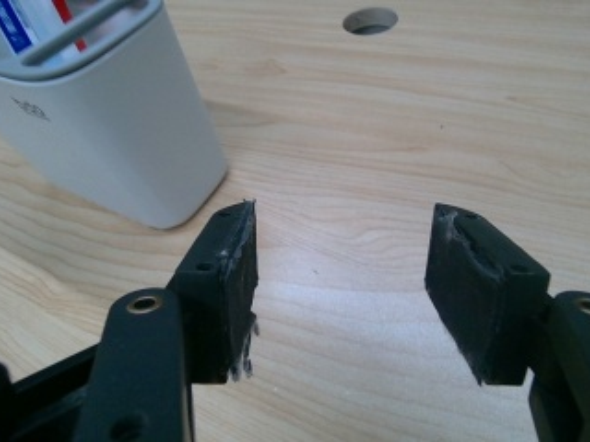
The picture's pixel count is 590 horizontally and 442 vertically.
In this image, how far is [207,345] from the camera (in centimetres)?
7.6

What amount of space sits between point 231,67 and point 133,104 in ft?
0.61

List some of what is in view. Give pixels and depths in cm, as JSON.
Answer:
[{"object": "holder", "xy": [94, 115], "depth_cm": 18.0}]

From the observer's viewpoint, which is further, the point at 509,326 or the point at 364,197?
the point at 364,197

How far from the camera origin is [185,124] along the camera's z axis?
22.0cm

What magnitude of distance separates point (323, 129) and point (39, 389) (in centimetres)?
24.4

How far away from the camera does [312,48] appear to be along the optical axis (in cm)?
34.9

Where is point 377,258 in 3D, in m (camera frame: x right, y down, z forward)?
(0.044, 0.020, 0.213)

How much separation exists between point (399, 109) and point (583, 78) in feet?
0.41

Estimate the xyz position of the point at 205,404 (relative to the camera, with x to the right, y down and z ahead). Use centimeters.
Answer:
(-4.1, 8.4, 18.5)

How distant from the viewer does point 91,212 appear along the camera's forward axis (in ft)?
0.91

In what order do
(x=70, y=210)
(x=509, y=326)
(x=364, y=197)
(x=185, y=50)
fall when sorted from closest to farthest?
(x=509, y=326), (x=364, y=197), (x=70, y=210), (x=185, y=50)

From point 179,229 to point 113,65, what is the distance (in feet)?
0.35

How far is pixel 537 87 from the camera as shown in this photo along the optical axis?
267 millimetres

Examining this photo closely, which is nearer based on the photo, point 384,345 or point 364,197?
point 384,345

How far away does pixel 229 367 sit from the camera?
7.7 centimetres

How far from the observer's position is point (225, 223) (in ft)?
0.30

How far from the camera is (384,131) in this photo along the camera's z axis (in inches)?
10.61
